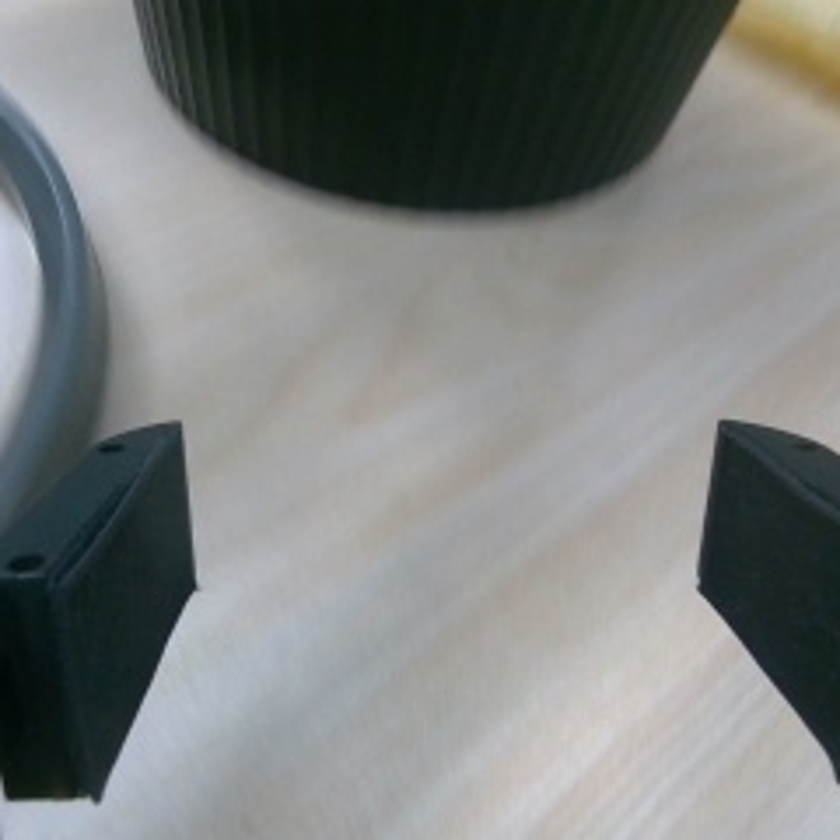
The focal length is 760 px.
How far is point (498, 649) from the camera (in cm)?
15.9
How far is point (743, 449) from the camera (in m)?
0.089
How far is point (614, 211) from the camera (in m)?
0.243
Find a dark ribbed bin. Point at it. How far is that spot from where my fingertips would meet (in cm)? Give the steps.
Where the fingertips would meet: at (455, 471), depth ≈ 11.4 cm
Dark ribbed bin: at (421, 103), depth ≈ 20.1 cm
Ahead = object depth − fingertip depth = 20.1 − 11.4 = 8.7 cm
Right of the fingertips ≈ -0.1 cm
Down from the fingertips ≈ -9.2 cm
Straight-line distance = √(ahead² + right² + down²) = √(8.7² + (-0.1)² + (-9.2)²) = 12.7 cm
